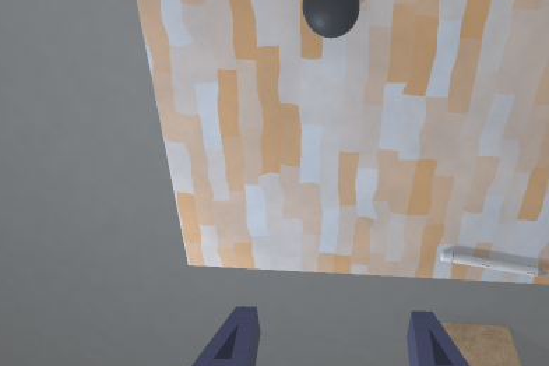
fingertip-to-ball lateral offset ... left by 0.7 cm
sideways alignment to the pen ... right by 16.8 cm
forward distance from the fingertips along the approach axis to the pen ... 30.4 cm
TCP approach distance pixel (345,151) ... 32.6 cm
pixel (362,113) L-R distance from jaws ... right by 2.1 cm
